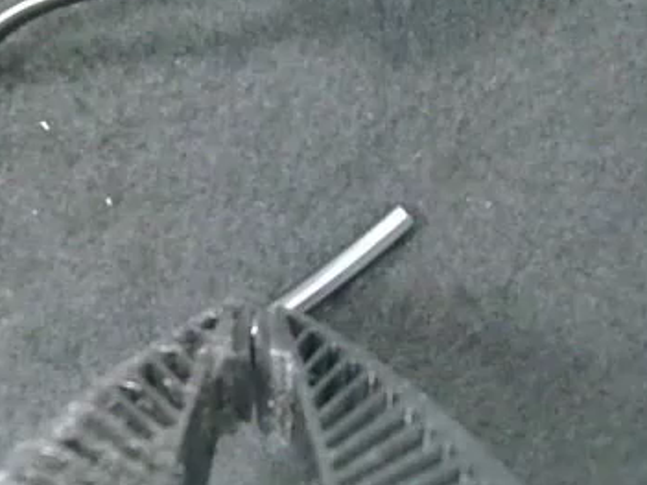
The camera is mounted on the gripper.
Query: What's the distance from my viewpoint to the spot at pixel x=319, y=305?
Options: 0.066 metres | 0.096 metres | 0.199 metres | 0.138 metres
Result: 0.138 metres
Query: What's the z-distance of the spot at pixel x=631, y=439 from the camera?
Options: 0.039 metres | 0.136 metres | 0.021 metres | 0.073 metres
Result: 0.136 metres
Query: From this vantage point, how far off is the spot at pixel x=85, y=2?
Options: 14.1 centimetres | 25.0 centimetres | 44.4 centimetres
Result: 14.1 centimetres
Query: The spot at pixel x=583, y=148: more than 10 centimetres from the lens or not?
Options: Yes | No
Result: Yes
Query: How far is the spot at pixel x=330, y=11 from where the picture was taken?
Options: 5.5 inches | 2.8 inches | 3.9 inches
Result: 5.5 inches
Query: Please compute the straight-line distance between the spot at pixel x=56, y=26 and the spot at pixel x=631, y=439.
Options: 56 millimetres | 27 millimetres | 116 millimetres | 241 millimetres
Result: 116 millimetres
